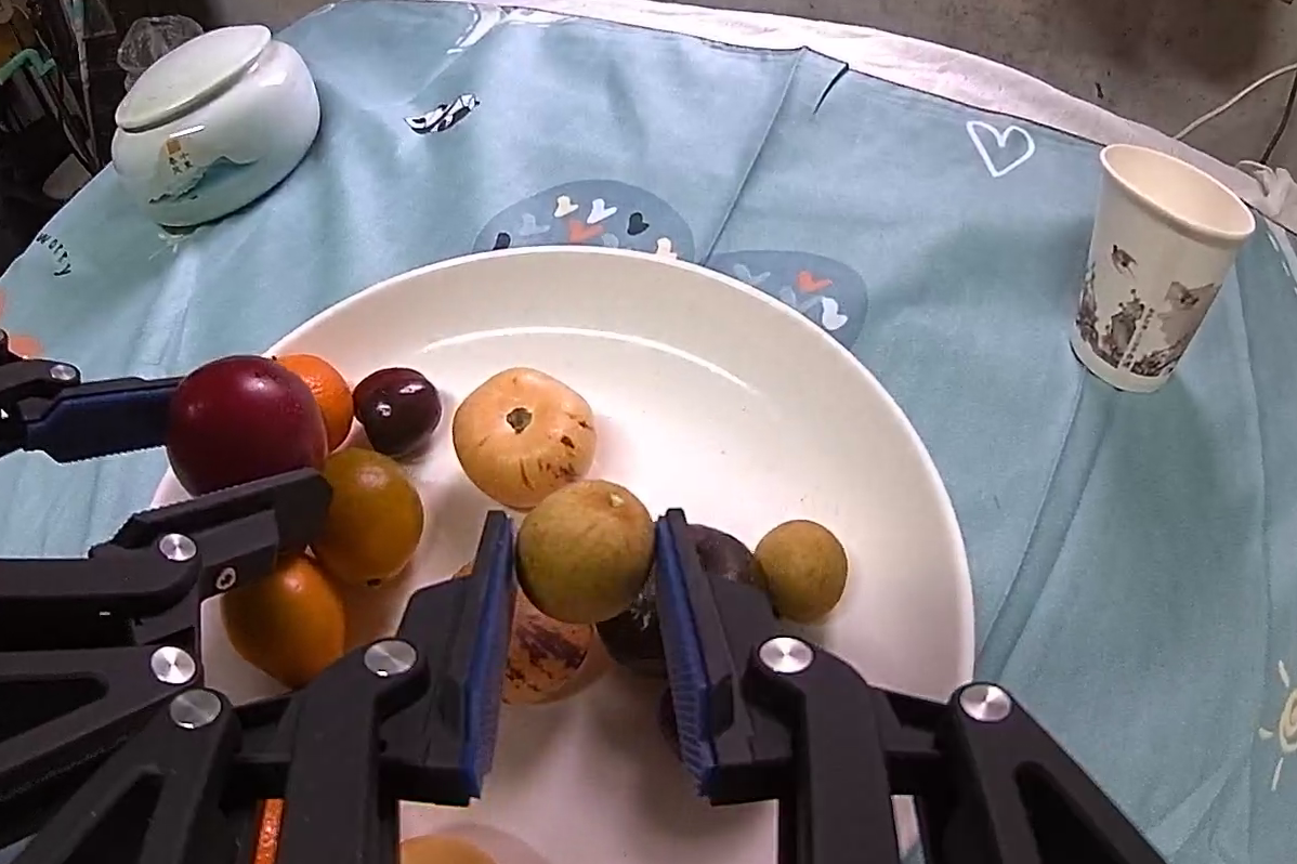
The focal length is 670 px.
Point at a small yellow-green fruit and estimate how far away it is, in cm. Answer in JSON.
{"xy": [586, 561], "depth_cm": 10.6}
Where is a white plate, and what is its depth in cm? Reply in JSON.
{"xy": [870, 393], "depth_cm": 19.0}
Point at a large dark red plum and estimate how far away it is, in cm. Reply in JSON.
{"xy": [243, 415], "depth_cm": 13.5}
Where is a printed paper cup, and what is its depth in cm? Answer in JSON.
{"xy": [1152, 269], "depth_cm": 17.2}
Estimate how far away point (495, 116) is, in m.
0.358
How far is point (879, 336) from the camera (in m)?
0.239
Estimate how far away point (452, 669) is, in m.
0.075
